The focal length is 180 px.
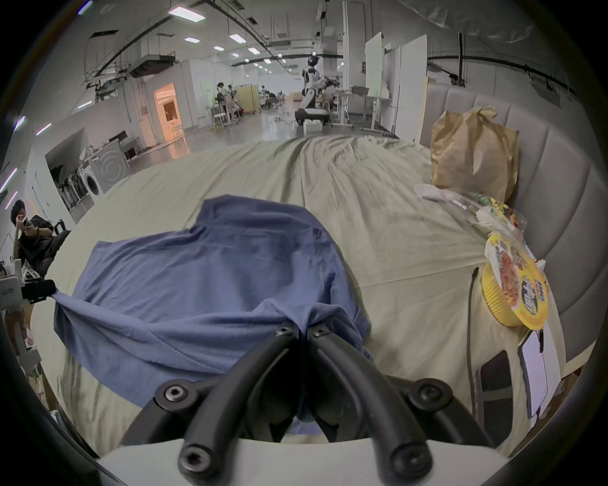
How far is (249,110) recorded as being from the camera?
5084 mm

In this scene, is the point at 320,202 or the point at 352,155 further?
the point at 352,155

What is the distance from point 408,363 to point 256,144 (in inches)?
33.64

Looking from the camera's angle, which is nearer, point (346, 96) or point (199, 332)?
point (199, 332)

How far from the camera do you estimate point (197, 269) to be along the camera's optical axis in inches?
9.56

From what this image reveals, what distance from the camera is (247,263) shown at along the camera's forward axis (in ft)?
0.800

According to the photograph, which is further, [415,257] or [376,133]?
[376,133]

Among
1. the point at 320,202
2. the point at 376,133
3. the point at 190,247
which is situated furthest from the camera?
the point at 376,133

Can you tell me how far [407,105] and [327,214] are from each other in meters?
2.909

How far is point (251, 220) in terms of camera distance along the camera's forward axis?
0.276 metres

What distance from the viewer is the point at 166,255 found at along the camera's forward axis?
0.264 meters

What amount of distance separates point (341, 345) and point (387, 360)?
134 millimetres

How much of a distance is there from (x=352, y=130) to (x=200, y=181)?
10.849 feet

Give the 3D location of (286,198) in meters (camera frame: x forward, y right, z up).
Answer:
(0.365, -0.036, 0.092)

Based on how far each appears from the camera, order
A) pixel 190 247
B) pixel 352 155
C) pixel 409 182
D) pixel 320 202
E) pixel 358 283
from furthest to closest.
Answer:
pixel 352 155 > pixel 409 182 > pixel 320 202 > pixel 190 247 > pixel 358 283

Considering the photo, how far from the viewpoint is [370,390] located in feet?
0.148

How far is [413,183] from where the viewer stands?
40.2cm

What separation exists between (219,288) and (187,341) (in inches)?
3.39

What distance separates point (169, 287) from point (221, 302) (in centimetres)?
10.4

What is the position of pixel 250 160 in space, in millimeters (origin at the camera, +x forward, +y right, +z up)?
(549, -183, 279)

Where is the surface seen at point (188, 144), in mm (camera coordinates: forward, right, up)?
(3536, -2968, 2544)

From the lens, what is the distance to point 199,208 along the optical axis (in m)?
0.364

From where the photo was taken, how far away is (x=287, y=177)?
43.6 cm
